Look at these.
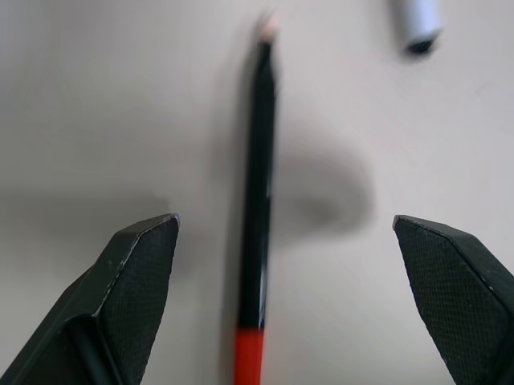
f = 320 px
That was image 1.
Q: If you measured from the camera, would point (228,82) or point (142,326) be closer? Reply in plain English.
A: Between point (228,82) and point (142,326), the lens is nearest to point (142,326).
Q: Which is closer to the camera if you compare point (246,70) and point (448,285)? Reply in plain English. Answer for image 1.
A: Of the two, point (246,70) and point (448,285), the one nearest the camera is point (448,285).
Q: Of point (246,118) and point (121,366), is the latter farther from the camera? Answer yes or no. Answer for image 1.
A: no
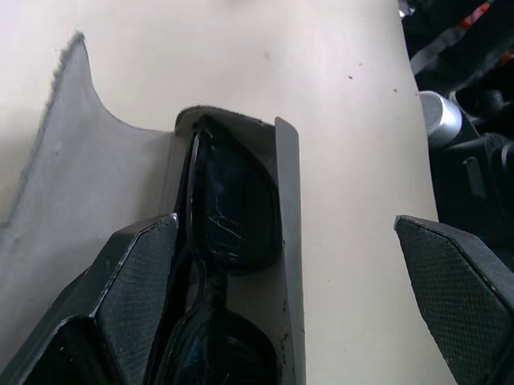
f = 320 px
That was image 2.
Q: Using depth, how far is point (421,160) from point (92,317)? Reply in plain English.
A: The distance separating point (421,160) and point (92,317) is roughly 0.199 m.
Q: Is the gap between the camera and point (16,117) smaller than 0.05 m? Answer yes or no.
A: no
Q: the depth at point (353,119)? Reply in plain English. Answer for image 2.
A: Point (353,119) has a depth from the camera of 0.190 m.
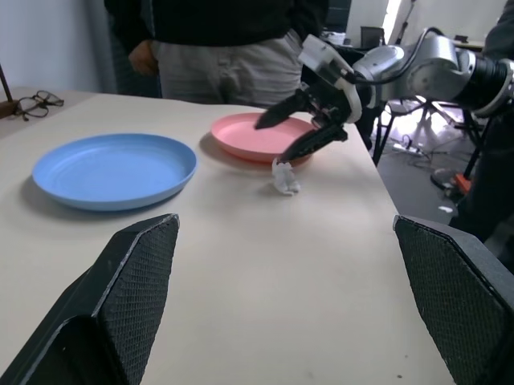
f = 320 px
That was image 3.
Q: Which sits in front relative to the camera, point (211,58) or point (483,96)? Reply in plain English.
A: For point (211,58) versus point (483,96), closer to the camera is point (483,96).
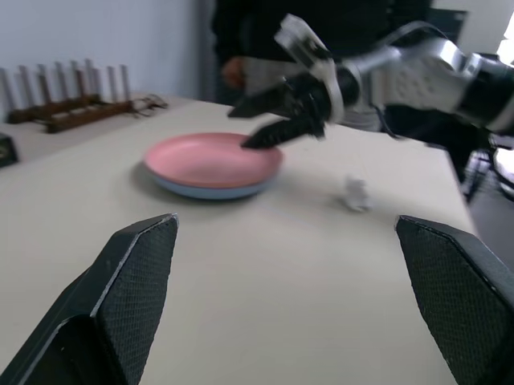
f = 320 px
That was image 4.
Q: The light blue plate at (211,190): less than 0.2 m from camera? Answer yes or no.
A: no
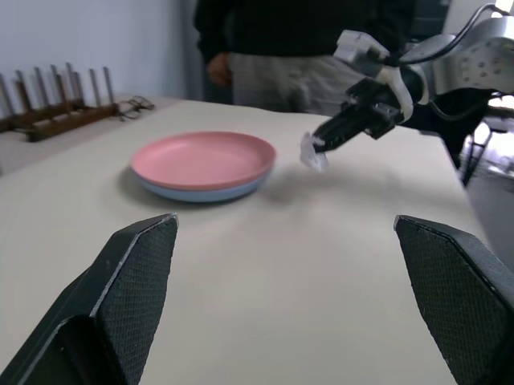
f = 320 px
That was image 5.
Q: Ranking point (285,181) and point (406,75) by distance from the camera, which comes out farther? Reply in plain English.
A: Between point (285,181) and point (406,75), the more distant from the lens is point (285,181).
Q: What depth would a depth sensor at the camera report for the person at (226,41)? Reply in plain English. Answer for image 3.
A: The camera sees the person at (226,41) at a depth of 0.793 m.
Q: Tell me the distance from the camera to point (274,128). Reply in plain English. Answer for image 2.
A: In camera coordinates, point (274,128) has a depth of 0.130 m.
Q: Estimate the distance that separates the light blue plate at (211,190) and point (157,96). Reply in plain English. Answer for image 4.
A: The light blue plate at (211,190) and point (157,96) sit about 0.600 m from each other.
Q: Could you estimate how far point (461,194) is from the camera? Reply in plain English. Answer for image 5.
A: By my estimate, point (461,194) is 0.419 m from the camera.
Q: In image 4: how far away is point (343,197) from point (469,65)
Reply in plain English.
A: The Euclidean distance from point (469,65) to point (343,197) measures 0.201 m.
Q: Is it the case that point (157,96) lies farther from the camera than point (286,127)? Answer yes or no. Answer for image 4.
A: yes
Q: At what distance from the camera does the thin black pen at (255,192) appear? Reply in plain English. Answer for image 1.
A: In camera coordinates, the thin black pen at (255,192) has a depth of 0.113 m.
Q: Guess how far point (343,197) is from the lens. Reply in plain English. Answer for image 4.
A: The depth of point (343,197) is 0.426 m.
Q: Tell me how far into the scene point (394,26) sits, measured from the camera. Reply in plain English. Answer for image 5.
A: Point (394,26) has a depth from the camera of 0.774 m.
